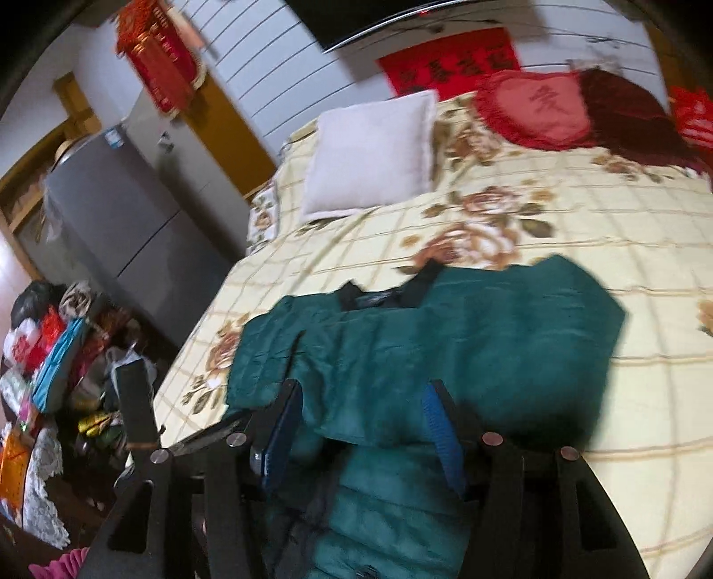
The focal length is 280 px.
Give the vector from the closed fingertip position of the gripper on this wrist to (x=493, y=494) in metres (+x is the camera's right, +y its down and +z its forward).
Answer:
(0.033, 0.008, -0.077)

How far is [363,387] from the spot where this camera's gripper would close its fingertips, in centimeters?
12.0

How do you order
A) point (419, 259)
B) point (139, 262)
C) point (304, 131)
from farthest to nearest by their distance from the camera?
point (139, 262) → point (304, 131) → point (419, 259)

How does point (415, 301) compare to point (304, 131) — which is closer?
point (415, 301)

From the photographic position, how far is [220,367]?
53.2cm

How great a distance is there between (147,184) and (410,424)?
5.151 ft

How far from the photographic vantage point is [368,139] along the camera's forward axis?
0.636 m

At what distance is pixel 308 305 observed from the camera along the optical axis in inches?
17.79

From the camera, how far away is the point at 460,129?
68.8 cm

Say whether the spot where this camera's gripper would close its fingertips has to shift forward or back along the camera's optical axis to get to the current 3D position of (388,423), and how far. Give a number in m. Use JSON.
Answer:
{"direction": "forward", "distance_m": 0.088}

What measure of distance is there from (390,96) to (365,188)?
493 mm

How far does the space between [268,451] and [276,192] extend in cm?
102.2

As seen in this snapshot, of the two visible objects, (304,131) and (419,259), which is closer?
(419,259)

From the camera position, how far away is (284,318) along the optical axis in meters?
0.416

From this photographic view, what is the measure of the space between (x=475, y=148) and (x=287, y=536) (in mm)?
970

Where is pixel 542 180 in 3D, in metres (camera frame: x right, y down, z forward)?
(0.382, -0.284, 0.427)

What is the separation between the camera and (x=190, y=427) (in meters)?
0.449

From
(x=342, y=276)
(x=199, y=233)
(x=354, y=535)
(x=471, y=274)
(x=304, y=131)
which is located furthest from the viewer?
(x=199, y=233)

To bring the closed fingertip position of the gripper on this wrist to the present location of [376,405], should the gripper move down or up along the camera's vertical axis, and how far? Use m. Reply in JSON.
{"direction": "down", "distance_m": 0.041}

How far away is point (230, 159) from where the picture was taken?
113.9cm

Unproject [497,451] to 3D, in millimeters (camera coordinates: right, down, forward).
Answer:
(42, 41, 68)

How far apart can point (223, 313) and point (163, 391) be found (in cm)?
29.6

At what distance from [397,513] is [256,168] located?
56.36 inches

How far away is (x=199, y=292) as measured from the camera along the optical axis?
1318mm

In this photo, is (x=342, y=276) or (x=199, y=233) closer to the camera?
(x=342, y=276)

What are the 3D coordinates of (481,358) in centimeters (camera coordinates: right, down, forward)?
(10.0, 3.5, 20.9)

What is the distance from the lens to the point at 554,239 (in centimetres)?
32.3
